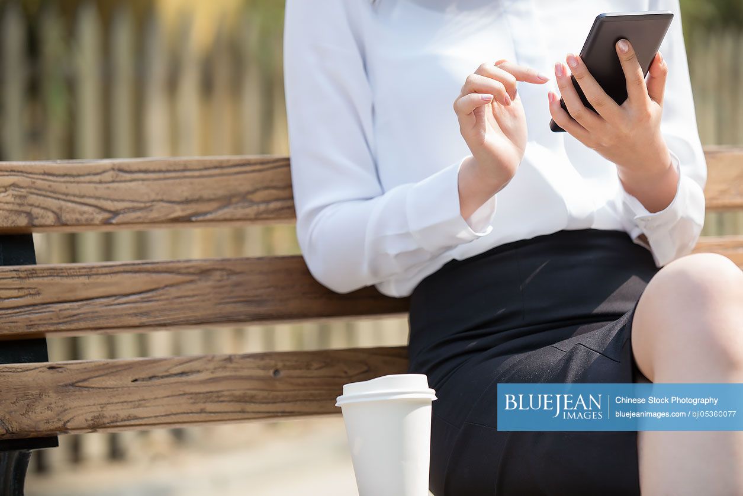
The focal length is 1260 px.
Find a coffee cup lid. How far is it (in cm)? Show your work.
Location: (387, 388)
Edges: (337, 397), (431, 388)
Size in the image = sqrt((431 - 337)^2 + (397 - 388)^2) = 94 px
Physical size: about 9.0 cm
Distance = focal length * physical size / size in the image = 1260 * 9.0 / 94 = 120.6 cm
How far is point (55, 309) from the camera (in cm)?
160.6
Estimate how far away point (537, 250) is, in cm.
147.8
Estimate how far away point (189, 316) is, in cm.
164.5
